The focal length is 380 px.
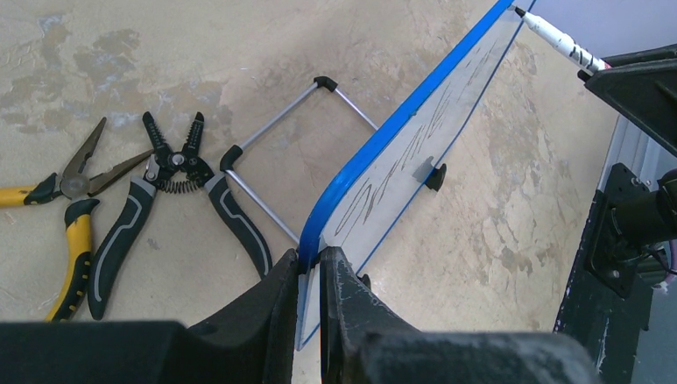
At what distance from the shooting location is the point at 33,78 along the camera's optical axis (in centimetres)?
28.9

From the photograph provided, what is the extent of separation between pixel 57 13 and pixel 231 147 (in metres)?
0.183

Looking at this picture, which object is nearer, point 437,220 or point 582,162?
point 437,220

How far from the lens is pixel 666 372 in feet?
1.482

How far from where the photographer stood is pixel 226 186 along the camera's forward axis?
310 millimetres

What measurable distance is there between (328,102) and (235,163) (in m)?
0.122

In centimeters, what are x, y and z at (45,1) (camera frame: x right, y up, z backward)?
(-24.7, 16.0, -31.2)

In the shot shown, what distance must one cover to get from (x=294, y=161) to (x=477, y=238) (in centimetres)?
21.7

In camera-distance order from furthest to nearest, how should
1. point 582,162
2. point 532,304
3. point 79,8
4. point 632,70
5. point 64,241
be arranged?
point 582,162
point 532,304
point 79,8
point 64,241
point 632,70

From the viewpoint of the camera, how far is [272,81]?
0.373m

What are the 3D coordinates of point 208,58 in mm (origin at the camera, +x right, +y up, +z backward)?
(-123, 127, -354)

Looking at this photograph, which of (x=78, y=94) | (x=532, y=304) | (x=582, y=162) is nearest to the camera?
(x=78, y=94)

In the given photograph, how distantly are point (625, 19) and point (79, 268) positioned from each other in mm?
783

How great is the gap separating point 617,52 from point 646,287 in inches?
15.28

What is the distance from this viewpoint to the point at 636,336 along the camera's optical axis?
451 millimetres

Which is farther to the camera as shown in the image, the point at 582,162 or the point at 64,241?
the point at 582,162

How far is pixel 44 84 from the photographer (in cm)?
29.0

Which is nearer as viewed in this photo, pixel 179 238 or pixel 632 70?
pixel 632 70

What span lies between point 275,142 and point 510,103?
0.340 m

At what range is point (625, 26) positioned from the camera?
59.5cm

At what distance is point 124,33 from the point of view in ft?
1.082

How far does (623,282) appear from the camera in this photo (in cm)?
46.8

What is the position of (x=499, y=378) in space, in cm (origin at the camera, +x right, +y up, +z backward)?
(1.3, -1.6, -3.1)
